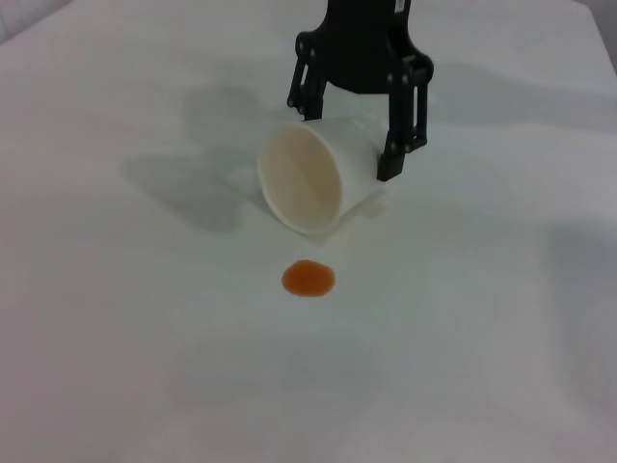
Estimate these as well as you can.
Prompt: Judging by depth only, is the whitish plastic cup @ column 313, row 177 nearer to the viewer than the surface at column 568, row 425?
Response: No.

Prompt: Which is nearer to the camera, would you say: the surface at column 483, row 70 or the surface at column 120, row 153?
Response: The nearer one is the surface at column 120, row 153.

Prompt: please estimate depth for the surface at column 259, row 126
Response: Looks like 48.2 cm.

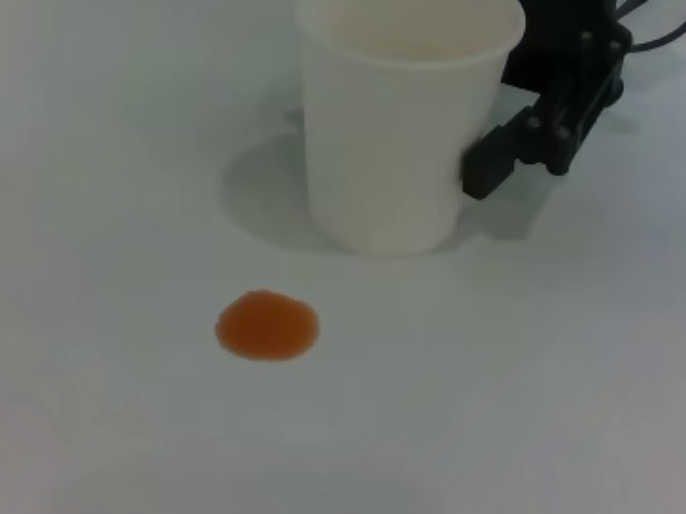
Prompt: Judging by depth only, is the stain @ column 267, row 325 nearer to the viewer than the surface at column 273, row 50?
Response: Yes.

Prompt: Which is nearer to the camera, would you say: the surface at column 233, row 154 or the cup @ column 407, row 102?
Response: The nearer one is the cup @ column 407, row 102.

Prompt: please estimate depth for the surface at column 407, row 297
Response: Looks like 37.6 cm.

